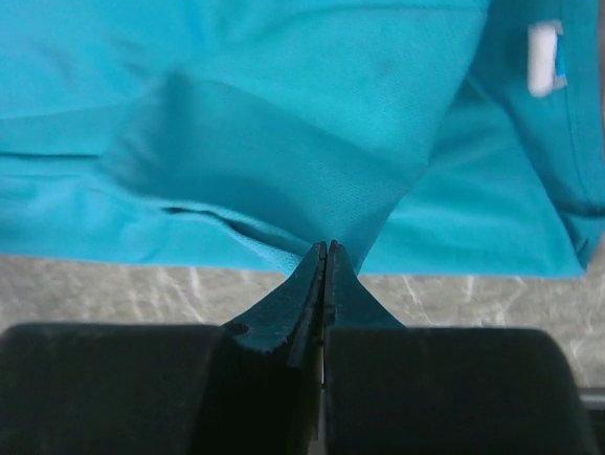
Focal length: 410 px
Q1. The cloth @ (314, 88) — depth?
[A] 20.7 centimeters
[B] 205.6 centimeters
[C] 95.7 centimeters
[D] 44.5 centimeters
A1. [A]

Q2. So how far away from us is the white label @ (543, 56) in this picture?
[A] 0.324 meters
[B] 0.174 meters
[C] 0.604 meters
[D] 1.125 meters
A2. [B]

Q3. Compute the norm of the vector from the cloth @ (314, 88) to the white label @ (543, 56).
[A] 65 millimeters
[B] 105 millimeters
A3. [B]

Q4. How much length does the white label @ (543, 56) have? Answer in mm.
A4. 30 millimeters.

